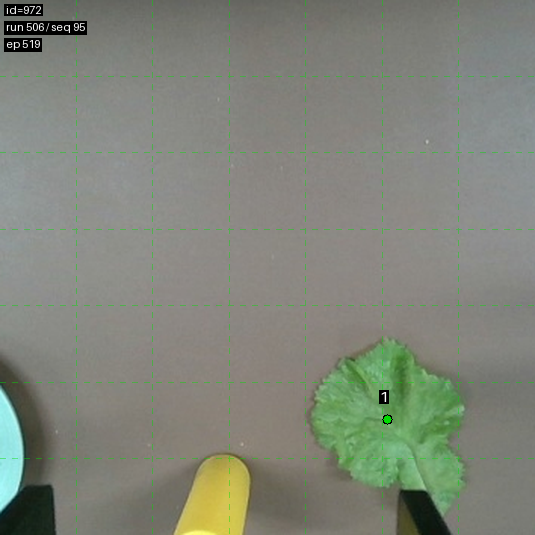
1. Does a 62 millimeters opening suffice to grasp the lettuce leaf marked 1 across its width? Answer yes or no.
no
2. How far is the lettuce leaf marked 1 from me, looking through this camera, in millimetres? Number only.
490
